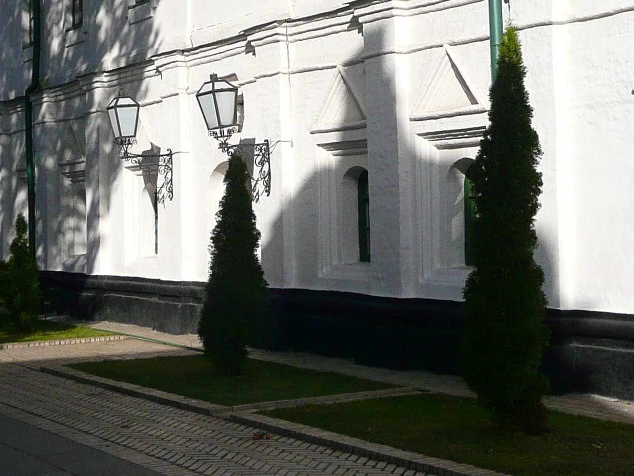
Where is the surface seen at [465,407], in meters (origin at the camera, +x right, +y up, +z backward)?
(1.39, -1.58, -11.74)

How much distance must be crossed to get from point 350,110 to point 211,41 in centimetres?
383

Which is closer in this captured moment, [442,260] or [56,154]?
[442,260]

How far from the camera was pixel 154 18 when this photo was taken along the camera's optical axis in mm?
20531

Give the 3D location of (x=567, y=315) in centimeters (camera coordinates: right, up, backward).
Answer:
(249, -76, -1239)

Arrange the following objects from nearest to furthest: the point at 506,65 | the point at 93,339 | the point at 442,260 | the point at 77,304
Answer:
1. the point at 506,65
2. the point at 442,260
3. the point at 93,339
4. the point at 77,304

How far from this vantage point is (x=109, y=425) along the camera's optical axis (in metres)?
11.7

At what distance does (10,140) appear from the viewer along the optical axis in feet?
86.0

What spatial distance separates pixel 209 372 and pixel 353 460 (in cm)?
517

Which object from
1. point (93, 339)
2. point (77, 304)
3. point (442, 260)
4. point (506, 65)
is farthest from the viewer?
point (77, 304)

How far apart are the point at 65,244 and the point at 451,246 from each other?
455 inches

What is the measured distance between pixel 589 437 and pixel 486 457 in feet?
3.67

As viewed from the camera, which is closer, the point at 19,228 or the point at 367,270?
the point at 367,270

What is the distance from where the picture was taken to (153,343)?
18.5 metres

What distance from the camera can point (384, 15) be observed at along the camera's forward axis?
14638 millimetres

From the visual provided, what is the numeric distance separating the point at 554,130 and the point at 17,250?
426 inches

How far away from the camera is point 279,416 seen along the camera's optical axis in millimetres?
11590

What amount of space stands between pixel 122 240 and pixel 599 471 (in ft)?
46.0

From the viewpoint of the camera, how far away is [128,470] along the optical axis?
974 centimetres

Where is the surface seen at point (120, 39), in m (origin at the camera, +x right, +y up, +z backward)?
(-3.52, 3.56, -21.67)

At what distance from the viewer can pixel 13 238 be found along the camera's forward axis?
25400mm

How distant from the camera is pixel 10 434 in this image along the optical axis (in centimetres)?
1135

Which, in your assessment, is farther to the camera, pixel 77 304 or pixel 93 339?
pixel 77 304
